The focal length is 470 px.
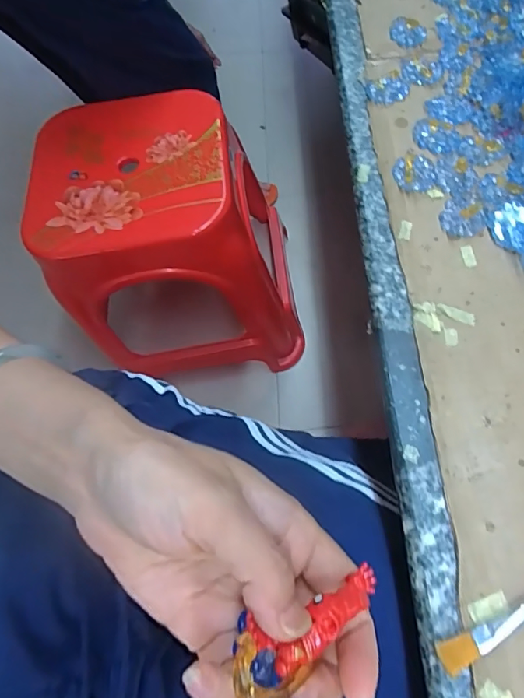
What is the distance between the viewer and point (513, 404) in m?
0.260

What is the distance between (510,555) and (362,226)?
0.704ft

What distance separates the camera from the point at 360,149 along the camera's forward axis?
1.128ft

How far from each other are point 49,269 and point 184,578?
602 mm

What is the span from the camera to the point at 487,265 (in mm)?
289

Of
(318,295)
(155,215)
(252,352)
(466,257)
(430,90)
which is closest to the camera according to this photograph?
(466,257)

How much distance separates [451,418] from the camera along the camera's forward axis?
26.4 cm

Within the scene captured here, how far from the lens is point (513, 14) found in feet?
1.091

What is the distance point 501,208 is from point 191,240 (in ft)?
1.481

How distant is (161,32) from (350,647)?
798 millimetres

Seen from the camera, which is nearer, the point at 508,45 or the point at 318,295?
the point at 508,45

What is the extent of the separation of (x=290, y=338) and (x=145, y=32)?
63.4cm

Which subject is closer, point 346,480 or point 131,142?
point 346,480

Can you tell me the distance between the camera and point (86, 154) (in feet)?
2.399

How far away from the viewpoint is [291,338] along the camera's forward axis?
1.039 m

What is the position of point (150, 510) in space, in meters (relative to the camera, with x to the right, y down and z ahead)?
(-0.037, 0.054, 0.190)

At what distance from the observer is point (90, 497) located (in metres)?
0.219

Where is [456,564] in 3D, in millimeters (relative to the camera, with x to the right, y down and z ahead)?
(101, 106, 252)

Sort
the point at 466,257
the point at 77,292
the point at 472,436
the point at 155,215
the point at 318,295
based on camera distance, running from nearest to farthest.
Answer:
the point at 472,436 → the point at 466,257 → the point at 155,215 → the point at 77,292 → the point at 318,295

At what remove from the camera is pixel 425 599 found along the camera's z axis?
250mm

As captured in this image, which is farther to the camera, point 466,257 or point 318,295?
point 318,295

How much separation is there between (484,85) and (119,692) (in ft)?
1.598

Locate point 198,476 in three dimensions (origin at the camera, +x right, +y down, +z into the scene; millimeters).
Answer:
(-21, 44, 193)
